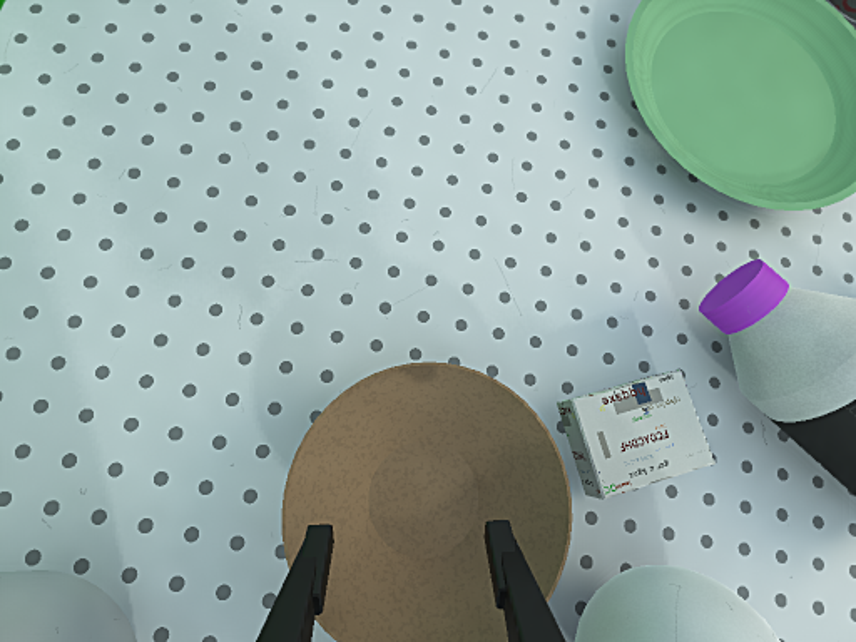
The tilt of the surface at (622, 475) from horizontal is 0°.
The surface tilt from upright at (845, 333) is 58°.
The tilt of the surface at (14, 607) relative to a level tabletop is 85°.
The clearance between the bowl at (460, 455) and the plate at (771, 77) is 6 inches.
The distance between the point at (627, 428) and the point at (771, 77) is 8 inches.
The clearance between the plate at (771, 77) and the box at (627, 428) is 4 inches.
